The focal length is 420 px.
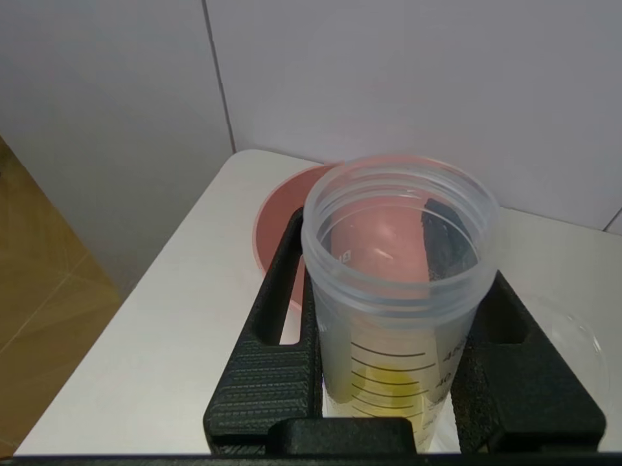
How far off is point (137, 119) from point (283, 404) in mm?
521

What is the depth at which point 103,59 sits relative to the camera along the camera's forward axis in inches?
18.06

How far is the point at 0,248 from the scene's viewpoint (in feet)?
4.57

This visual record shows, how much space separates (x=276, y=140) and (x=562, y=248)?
0.31 m

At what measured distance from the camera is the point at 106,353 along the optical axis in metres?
0.34

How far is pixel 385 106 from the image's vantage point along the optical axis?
0.38 m

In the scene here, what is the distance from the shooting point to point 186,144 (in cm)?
52.0

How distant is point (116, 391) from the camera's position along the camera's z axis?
323mm

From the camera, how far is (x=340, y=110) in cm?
40.2

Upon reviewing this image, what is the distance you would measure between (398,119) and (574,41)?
15.0 centimetres

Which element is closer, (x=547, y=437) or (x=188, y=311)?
(x=547, y=437)

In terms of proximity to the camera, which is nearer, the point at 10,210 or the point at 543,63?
the point at 543,63

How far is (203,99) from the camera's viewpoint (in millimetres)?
453

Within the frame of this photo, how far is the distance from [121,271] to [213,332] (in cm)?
67.9

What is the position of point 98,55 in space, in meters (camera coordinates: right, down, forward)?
(-0.224, -0.189, 0.456)

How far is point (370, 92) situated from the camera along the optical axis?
0.37 m

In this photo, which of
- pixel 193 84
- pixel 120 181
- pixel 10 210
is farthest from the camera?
pixel 10 210

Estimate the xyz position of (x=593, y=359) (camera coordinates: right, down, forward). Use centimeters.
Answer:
(22.6, 10.2, 31.8)

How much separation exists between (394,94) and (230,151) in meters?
0.22

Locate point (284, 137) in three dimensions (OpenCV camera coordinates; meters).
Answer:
(-0.028, -0.103, 0.454)

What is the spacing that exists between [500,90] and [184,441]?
358mm

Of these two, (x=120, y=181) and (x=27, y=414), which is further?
(x=27, y=414)

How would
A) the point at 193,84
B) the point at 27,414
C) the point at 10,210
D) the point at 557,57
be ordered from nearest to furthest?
the point at 557,57 → the point at 193,84 → the point at 27,414 → the point at 10,210
